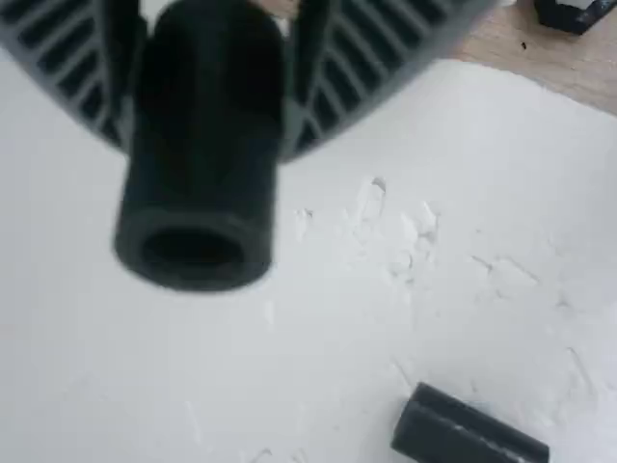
> Check whether the distance from the camera to the surface at (43, 107) is below 10cm. Return a boolean.
false
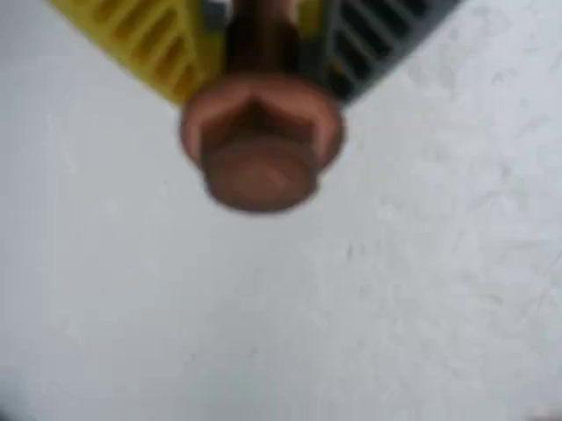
> Check whether the distance from the camera to the surface at (65, 77) is below 16cm. Return a boolean.
false
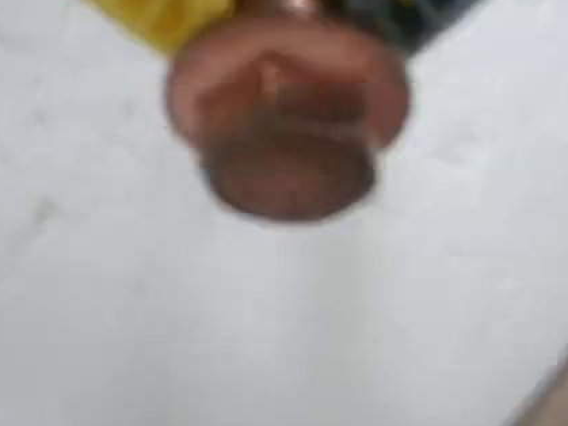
> Check whether the distance from the camera to the surface at (528, 73) is below 7cm. Return a boolean.
false
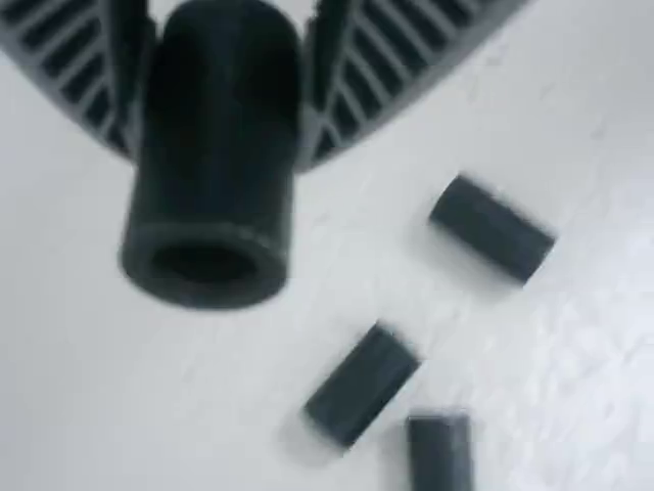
> Check whether the distance from the camera to the surface at (298, 244) is below 10cm. Return a boolean.
false
